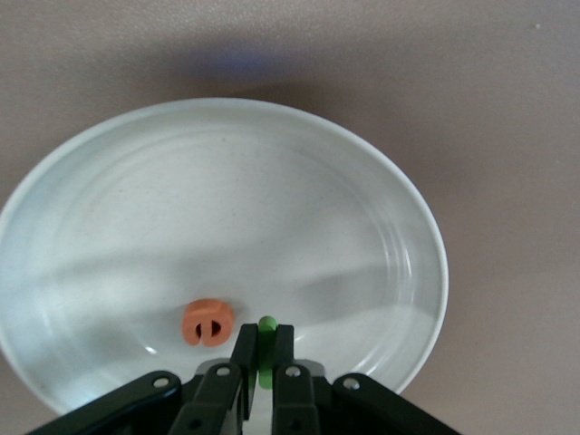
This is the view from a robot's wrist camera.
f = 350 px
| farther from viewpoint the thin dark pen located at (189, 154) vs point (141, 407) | No thin dark pen in view |
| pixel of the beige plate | (362, 171) |
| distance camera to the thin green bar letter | 15.3 cm |
